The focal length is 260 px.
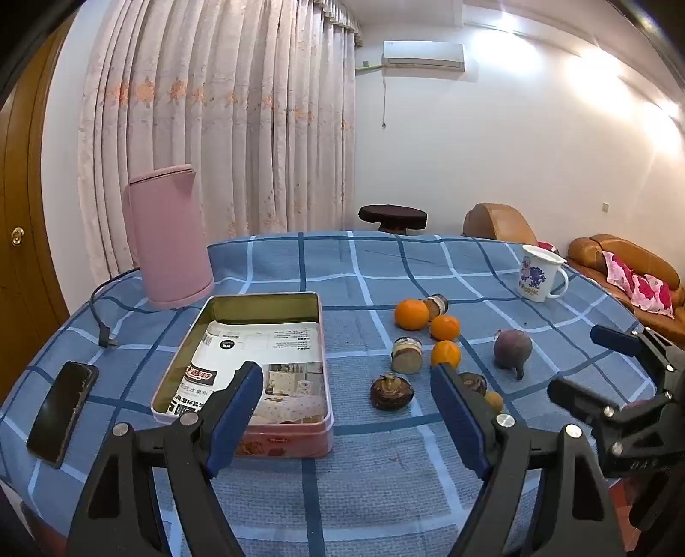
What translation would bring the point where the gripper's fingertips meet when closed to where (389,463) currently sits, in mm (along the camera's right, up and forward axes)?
(36, -100, 47)

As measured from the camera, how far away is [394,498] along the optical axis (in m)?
0.148

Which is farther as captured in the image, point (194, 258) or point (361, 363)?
point (194, 258)

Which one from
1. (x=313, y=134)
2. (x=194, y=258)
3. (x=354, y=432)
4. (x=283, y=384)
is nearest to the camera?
(x=354, y=432)

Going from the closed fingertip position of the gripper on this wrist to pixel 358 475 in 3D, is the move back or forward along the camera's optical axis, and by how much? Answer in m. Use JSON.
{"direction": "forward", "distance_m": 0.037}

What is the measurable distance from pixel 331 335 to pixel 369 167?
8.602 feet

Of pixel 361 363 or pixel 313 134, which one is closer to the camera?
pixel 361 363

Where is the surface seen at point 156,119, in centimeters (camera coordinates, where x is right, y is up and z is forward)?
(-77.2, 71.7, 68.1)

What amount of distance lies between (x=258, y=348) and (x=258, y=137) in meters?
1.389

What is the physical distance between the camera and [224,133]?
102.8cm

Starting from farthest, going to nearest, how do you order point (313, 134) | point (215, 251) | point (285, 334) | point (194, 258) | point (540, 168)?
point (540, 168) > point (313, 134) > point (215, 251) > point (194, 258) > point (285, 334)

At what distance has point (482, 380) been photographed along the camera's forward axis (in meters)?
0.223

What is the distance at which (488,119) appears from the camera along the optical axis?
6.229 feet

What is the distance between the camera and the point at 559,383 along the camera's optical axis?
0.113 metres

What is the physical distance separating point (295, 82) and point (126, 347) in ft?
6.139

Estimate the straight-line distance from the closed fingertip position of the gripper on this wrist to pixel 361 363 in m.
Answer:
0.166

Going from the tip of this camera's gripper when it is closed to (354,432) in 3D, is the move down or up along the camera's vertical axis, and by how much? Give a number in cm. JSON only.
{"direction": "down", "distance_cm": 8.5}

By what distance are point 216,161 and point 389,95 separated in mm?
2053

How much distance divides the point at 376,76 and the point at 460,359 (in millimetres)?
2941

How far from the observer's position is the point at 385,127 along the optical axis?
7.545 ft

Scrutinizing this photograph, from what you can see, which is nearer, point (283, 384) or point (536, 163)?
point (283, 384)

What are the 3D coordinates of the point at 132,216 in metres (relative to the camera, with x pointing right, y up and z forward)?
(-0.343, 0.127, 0.306)

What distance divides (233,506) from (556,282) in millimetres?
671

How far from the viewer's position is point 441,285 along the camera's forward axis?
47.6 centimetres

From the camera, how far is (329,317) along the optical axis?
0.372 m

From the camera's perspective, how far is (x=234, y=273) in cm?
49.2

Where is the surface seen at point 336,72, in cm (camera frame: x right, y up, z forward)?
(-8.0, 197.8, 171.3)
